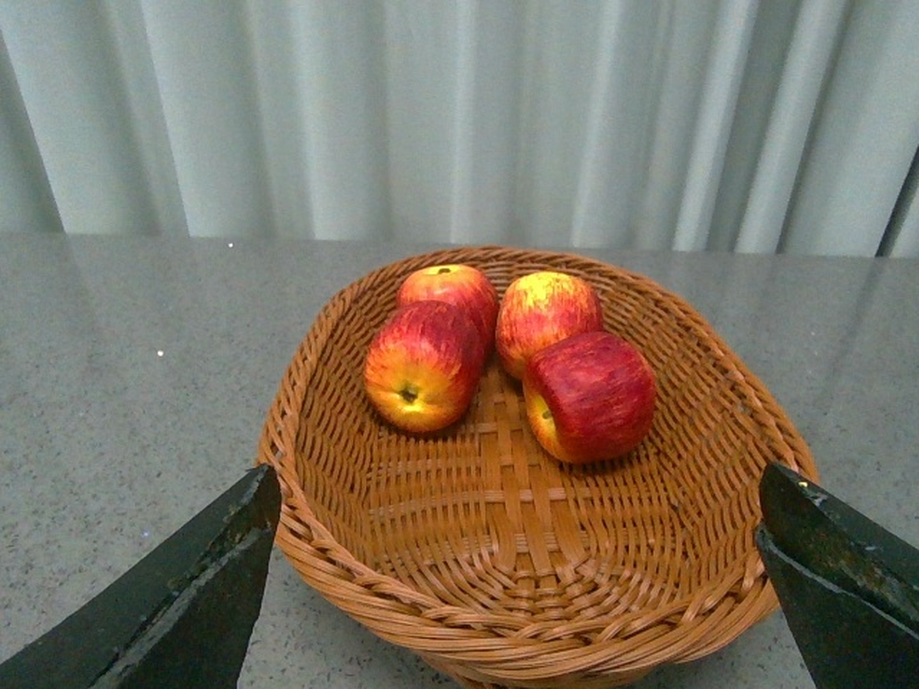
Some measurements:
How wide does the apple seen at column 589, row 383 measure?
About 2.7 in
